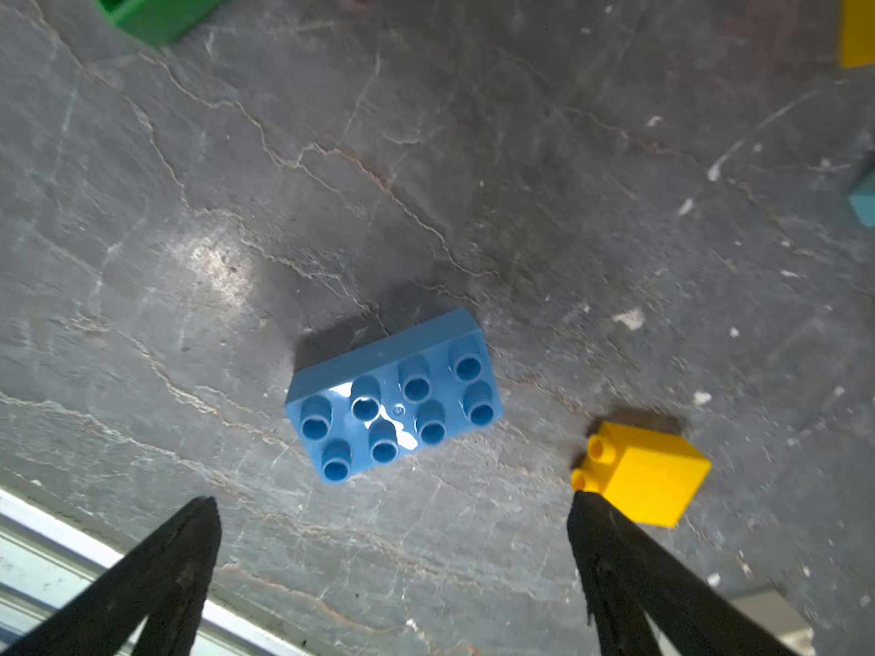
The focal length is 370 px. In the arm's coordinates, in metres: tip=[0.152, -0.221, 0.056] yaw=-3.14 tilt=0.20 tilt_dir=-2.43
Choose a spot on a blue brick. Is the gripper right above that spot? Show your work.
Blue brick: at (394, 403)
Spot straight below the gripper: (384, 463)
Offset right in the picture ~ 0.003 m
Offset up in the picture ~ 0.017 m
Picture right, in the arm's axes = (cos(yaw), sin(yaw)) = (cos(-3.14), sin(-3.14)) = (-1.000, -0.002)
Picture up, in the arm's axes = (-sin(yaw), cos(yaw)) = (0.002, -1.000)
Move = offset right * picture right + offset up * picture up = 0.003 * (-1.000, -0.002) + 0.017 * (0.002, -1.000) = (-0.003, -0.017) m
Target = tip + move = (0.152, -0.221) + (-0.003, -0.017) = (0.149, -0.238) m
Distance to move = sqrt((-0.003)**2 + (-0.017)**2) = 0.017 m
Lined up (within 0.02 m)? 0.017 < 0.02, so yes
